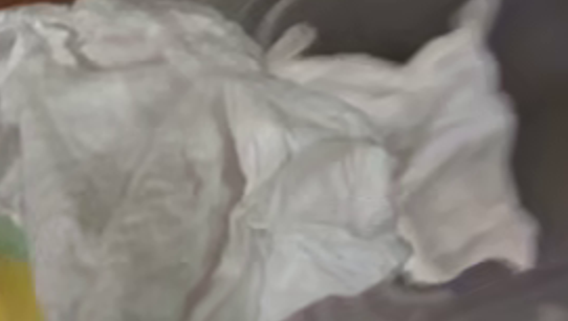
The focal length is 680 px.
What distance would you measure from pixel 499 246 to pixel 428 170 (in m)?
0.04

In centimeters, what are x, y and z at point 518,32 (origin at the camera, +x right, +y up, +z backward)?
(9.6, 5.4, -29.9)

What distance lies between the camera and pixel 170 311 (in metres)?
0.10

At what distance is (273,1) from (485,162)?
0.12 metres

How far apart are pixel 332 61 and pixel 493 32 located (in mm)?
70

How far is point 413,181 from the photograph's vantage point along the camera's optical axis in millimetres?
284

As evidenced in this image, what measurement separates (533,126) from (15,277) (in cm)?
21.9

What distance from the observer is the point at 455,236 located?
0.29 m

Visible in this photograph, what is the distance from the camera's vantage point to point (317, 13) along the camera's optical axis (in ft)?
1.02

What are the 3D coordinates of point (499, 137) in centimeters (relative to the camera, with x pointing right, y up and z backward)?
(8.2, 1.0, -28.4)

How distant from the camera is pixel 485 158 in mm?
284

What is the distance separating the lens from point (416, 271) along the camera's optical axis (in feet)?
0.94

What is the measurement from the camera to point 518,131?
0.980ft

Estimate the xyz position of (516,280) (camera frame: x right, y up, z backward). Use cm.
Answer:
(9.0, -4.7, -29.5)

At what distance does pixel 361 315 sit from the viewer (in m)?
0.30

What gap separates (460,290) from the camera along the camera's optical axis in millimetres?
298
